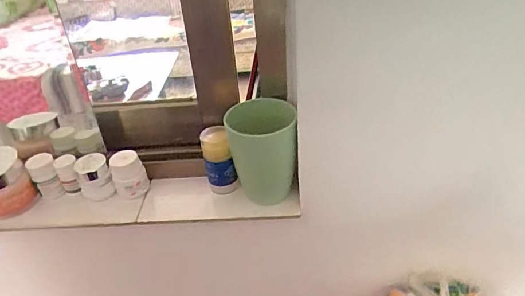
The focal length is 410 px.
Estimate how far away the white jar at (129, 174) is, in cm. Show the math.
Opposite edges: (120, 150), (137, 198)
True size ≈ 6.0 cm
Size in the image = √((137 - 120)² + (198 - 150)²) = 51 px
Depth = focal length × true size / size in the image = 410 × 6.0 / 51 = 48.2 cm
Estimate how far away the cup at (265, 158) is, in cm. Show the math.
Opposite edges: (260, 97), (260, 205)
True size ≈ 12.2 cm
Size in the image = 205 - 97 = 108 px
Depth = focal length × true size / size in the image = 410 × 12.2 / 108 = 46.3 cm
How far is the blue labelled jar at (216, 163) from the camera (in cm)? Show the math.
Opposite edges: (209, 126), (226, 193)
True size ≈ 8.2 cm
Size in the image = √((226 - 209)² + (193 - 126)²) = 69 px
Depth = focal length × true size / size in the image = 410 × 8.2 / 69 = 48.7 cm
